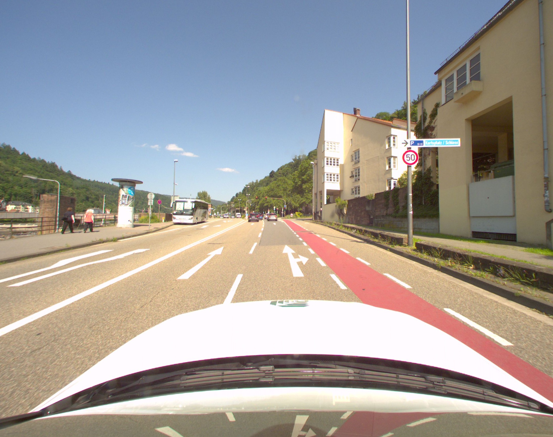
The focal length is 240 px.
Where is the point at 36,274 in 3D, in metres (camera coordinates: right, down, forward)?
(-6.23, 1.44, 6.46)

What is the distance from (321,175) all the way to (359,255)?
114 feet

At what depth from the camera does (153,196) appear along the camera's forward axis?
2102cm

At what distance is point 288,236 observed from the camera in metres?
14.8

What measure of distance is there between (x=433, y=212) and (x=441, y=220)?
834mm

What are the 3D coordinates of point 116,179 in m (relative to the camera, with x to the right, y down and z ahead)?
(-13.67, -3.35, 20.75)

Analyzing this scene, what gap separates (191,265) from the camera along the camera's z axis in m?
7.07

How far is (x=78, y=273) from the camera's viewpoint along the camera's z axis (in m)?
6.56

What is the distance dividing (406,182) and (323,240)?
21530 millimetres

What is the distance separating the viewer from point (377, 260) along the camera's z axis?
713 cm

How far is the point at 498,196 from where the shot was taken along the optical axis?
9453 millimetres

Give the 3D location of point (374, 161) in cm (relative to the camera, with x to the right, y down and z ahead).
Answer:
(1344, -767, 3133)

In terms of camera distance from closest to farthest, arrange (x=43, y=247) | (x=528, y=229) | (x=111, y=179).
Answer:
(x=528, y=229)
(x=43, y=247)
(x=111, y=179)

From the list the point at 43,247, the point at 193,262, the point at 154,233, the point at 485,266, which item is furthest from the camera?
the point at 154,233

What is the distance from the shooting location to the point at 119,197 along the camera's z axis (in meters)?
21.4

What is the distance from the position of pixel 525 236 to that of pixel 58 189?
26.3 metres

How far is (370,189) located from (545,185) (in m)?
25.0

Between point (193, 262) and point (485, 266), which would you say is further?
point (193, 262)

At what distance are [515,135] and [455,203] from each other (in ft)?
12.8

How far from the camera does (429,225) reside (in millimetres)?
13718

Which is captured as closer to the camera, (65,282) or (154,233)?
(65,282)

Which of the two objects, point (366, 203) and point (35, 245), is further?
point (366, 203)

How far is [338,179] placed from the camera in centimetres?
4008
